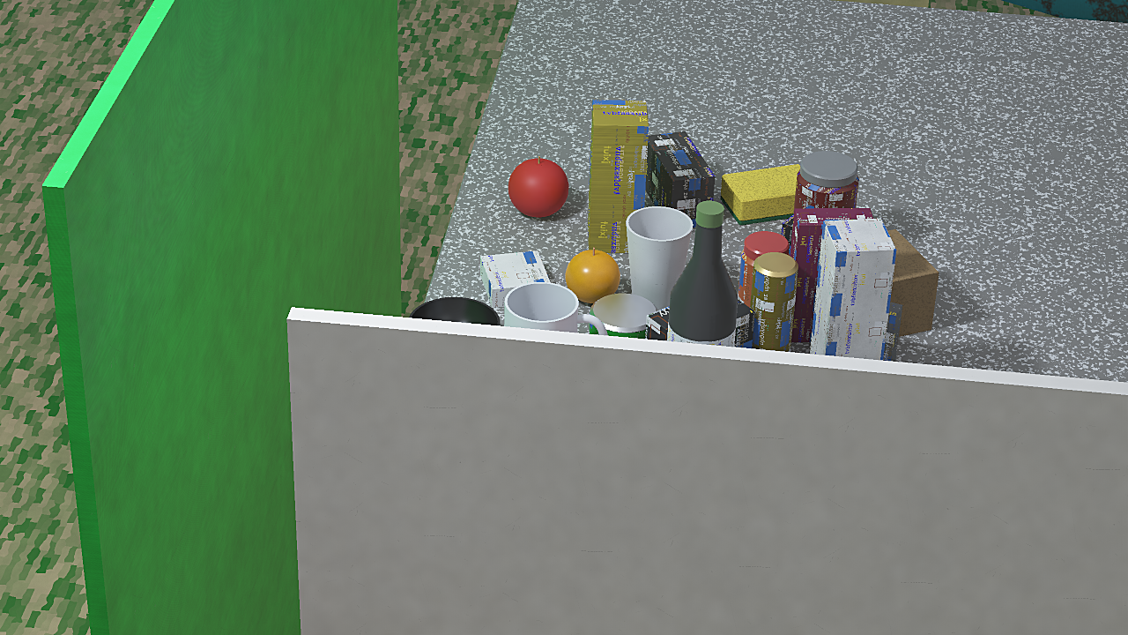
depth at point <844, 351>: 9.0 feet
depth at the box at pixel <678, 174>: 10.1 feet
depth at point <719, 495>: 7.3 feet
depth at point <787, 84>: 11.4 feet
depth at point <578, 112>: 11.1 feet
